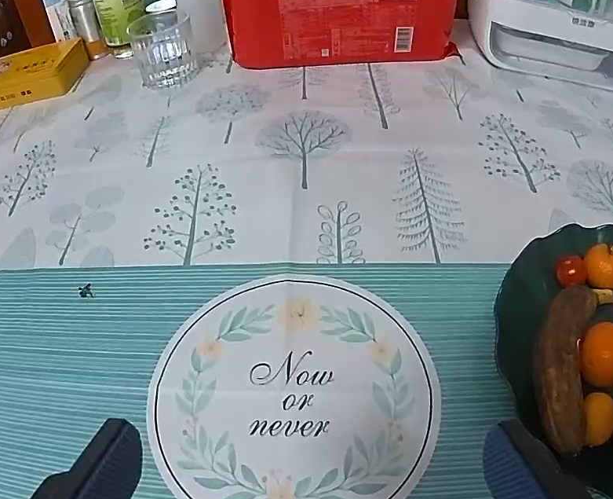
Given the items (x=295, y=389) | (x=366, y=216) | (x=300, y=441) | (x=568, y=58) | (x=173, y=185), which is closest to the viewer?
(x=300, y=441)

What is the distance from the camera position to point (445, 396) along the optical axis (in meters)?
0.31

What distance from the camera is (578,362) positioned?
0.28 m

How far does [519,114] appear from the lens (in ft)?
1.70

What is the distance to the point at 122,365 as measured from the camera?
13.33 inches

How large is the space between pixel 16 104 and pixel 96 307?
452 millimetres

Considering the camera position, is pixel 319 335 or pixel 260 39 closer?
pixel 319 335

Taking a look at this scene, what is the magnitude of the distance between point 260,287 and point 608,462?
289 millimetres

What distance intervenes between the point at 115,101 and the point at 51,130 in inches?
3.66

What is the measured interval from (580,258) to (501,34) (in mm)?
355

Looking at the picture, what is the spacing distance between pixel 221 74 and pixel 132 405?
0.44m

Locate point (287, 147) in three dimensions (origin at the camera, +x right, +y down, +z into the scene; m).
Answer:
(-0.019, -0.105, 0.487)

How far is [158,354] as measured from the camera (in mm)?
344

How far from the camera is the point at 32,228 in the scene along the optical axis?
1.444 feet

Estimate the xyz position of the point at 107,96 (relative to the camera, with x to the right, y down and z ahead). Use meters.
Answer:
(-0.266, -0.211, 0.592)

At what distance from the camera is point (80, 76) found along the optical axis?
2.119 feet

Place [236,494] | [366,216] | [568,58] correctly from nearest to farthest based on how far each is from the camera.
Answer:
[236,494], [366,216], [568,58]

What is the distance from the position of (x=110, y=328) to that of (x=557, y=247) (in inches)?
14.58

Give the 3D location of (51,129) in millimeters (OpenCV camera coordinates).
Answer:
(-331, -164, 556)

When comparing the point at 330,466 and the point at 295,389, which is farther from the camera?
the point at 295,389

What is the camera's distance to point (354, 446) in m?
0.29

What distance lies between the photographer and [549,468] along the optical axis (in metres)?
0.08

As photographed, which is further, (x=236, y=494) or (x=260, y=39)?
(x=260, y=39)
